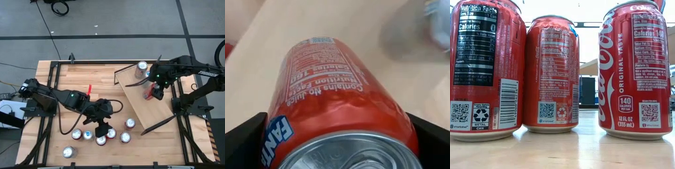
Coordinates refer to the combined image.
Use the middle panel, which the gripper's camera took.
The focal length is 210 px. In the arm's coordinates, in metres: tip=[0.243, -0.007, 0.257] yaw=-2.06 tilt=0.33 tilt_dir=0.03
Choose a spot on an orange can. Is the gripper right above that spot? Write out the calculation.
Orange can: pixel (337, 128)
Spot straight below the gripper: (336, 119)
Offset right in the image ≈ 0.003 m
Offset up in the image ≈ 0.007 m, ignoring height (the point only appears below the landing spot because of the viewpoint)
Image right, in the arm's axes = (cos(yaw), sin(yaw)) = (cos(-2.06), sin(-2.06)) = (-0.470, -0.883)
Image up, in the arm's axes = (-sin(yaw), cos(yaw)) = (0.883, -0.470)
Move = offset right × image right + offset up × image up = 0.003 × (-0.470, -0.883) + 0.007 × (0.883, -0.470) = (0.005, -0.006) m
Target = tip + move = (0.243, -0.007) + (0.005, -0.006) = (0.248, -0.013) m
Distance to move = √(0.005² + (-0.006)²) = 0.008 m
Lined up (within 0.02 m)? 0.008 < 0.02, so yes
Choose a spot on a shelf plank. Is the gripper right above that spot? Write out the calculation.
Shelf plank: pixel (324, 8)
Spot straight below the gripper: (336, 119)
Offset right in the image ≈ -0.021 m
Offset up in the image ≈ 0.087 m
Image right, in the arm's axes = (cos(yaw), sin(yaw)) = (cos(-2.06), sin(-2.06)) = (-0.470, -0.883)
Image up, in the arm's axes = (-sin(yaw), cos(yaw)) = (0.883, -0.470)
Move = offset right × image right + offset up × image up = -0.021 × (-0.470, -0.883) + 0.087 × (0.883, -0.470) = (0.087, -0.022) m
Target = tip + move = (0.243, -0.007) + (0.087, -0.022) = (0.330, -0.029) m
Distance to move = √(0.087² + (-0.022)²) = 0.090 m
Lined up (within 0.02 m)? 0.090 ≥ 0.02, so no
